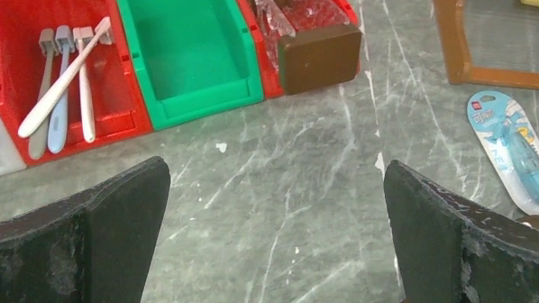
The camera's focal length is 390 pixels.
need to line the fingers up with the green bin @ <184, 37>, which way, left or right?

Left.

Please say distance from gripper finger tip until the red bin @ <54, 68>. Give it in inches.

15.4 in.

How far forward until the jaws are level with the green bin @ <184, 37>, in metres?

0.306 m.

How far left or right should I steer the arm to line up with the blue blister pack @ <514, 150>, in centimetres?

Right: 26.6 cm.

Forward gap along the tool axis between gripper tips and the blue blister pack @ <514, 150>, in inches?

7.2 in.

